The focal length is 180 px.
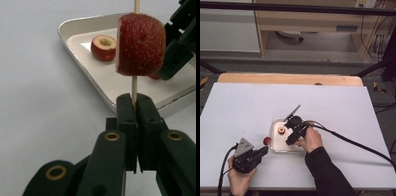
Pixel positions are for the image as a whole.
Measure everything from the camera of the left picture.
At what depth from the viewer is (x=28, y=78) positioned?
17.0 cm

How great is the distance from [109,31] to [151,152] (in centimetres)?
20.5

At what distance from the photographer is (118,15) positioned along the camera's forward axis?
0.794 feet

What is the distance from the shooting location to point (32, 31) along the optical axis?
0.717 feet

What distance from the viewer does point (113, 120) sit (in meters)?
0.09

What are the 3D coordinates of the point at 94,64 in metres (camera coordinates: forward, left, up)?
(0.192, 0.004, 0.037)

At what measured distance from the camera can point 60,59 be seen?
0.19 metres

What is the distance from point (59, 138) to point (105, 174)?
0.09m

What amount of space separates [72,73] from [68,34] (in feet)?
0.20

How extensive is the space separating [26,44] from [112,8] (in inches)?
6.54

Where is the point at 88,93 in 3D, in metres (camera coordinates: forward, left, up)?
(0.168, 0.008, 0.004)

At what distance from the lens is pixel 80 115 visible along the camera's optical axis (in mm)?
151

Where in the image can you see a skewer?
(134,86)

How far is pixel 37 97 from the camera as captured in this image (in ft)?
0.52

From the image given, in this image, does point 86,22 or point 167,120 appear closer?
point 167,120

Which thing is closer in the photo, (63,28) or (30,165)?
(30,165)

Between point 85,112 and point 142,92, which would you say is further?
point 142,92

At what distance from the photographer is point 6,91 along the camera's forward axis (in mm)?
157
